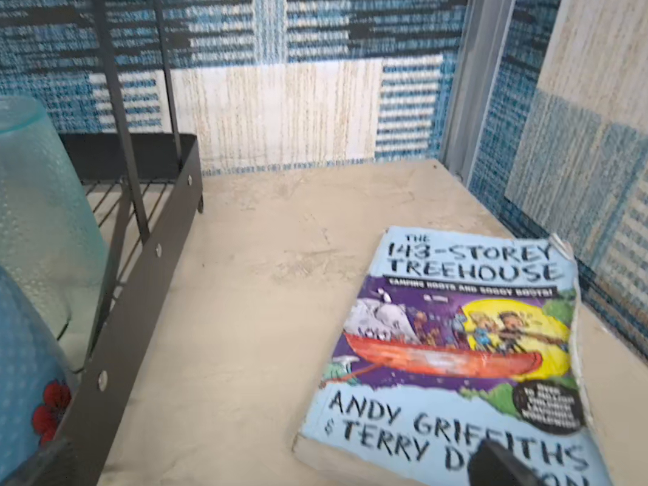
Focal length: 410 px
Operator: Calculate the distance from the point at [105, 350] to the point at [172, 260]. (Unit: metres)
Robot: 0.115 metres
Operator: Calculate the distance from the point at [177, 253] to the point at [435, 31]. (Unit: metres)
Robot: 0.365 metres
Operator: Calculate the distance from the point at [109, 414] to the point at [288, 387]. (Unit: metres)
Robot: 0.101 metres
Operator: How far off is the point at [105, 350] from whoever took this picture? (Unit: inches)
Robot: 7.1 inches
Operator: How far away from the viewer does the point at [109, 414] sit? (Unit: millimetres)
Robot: 187 millimetres
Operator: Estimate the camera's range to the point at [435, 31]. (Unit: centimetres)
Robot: 47.0 centimetres
